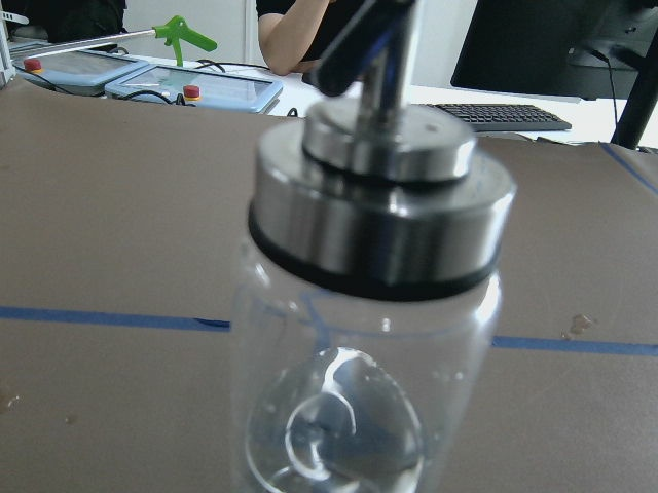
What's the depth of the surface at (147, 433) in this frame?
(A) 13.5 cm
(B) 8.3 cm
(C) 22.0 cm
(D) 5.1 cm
(C) 22.0 cm
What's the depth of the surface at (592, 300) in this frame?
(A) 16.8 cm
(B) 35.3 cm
(B) 35.3 cm
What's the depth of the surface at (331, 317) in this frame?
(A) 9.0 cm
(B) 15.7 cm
(B) 15.7 cm
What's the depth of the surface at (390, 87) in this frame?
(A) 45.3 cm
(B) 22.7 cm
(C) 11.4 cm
(C) 11.4 cm
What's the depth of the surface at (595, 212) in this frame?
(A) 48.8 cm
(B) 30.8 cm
(A) 48.8 cm
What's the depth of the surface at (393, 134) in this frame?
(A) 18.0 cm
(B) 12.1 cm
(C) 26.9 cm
(B) 12.1 cm
